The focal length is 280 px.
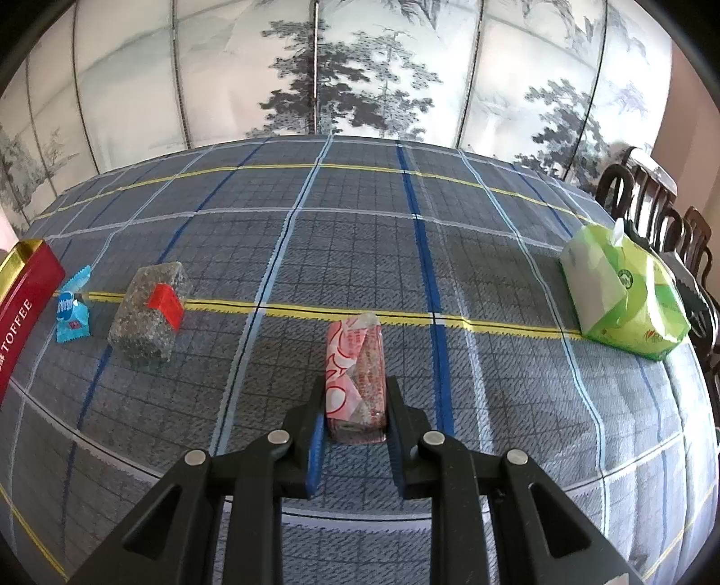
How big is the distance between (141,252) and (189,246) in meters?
0.056

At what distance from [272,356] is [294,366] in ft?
0.045

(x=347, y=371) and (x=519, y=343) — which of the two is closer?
(x=347, y=371)

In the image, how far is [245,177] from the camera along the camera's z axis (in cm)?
27.3

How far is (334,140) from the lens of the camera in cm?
36.5

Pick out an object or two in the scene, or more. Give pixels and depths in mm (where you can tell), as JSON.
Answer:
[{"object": "blue sweet", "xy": [72, 311]}, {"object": "red label", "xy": [169, 306], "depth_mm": 134}, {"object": "green tissue pack", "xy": [626, 293]}, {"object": "pink wrapped snack bar", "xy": [356, 360], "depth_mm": 106}]

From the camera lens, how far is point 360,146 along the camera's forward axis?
34.6 cm

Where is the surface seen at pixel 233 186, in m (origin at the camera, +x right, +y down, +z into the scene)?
(-0.131, -0.135, 0.258)

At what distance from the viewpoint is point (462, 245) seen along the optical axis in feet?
0.679

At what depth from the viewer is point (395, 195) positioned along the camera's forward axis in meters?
0.252

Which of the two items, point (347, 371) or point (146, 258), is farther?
point (146, 258)

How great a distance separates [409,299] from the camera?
16.7 cm

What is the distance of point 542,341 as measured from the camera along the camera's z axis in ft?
0.499

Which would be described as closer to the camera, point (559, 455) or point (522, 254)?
point (559, 455)

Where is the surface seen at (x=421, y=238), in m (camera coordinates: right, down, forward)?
(0.053, -0.057, 0.209)

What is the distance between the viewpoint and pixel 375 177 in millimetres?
276

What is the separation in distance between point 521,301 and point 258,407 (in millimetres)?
181

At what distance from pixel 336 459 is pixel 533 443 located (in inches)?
3.96
